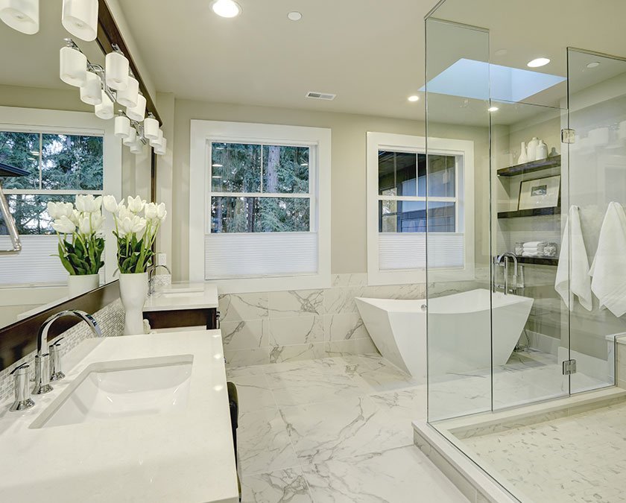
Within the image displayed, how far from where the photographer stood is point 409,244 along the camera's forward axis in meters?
4.05

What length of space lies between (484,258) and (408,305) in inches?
66.2

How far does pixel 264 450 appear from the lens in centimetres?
211

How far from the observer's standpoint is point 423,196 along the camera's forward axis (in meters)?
4.02

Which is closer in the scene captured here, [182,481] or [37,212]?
[182,481]

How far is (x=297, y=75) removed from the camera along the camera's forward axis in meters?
2.89

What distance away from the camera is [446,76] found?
2.13m

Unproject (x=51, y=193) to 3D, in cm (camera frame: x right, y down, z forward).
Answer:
(-88, -20, 120)

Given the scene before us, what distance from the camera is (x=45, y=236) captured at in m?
1.18

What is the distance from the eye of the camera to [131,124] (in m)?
2.08

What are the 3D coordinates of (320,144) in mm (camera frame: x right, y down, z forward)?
(80, -1103, 3682)

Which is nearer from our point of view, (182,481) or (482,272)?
(182,481)

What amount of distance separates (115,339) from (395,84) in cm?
283

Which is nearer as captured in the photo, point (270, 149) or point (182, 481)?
point (182, 481)

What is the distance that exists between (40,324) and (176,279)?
2215mm

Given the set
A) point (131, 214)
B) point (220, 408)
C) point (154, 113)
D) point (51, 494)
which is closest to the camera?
point (51, 494)

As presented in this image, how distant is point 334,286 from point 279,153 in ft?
4.87

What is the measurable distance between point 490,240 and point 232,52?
2.13m

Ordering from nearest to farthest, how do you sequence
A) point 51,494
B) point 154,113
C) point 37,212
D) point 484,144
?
point 51,494, point 37,212, point 484,144, point 154,113

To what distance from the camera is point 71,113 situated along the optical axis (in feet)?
4.35

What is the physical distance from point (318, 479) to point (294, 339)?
180 cm

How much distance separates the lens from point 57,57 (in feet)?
3.98

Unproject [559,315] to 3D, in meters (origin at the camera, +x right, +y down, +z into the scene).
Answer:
(1.40, 0.36, 2.04)
